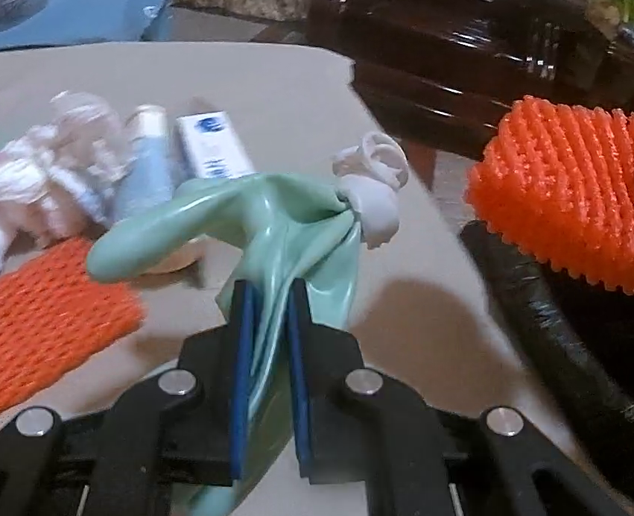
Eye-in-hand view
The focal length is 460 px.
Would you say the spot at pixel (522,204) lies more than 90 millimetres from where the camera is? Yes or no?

yes

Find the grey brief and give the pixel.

not visible

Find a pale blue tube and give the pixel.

(147,165)

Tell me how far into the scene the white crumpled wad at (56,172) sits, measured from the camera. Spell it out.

two hundred sixteen millimetres

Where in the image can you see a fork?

no fork in this image

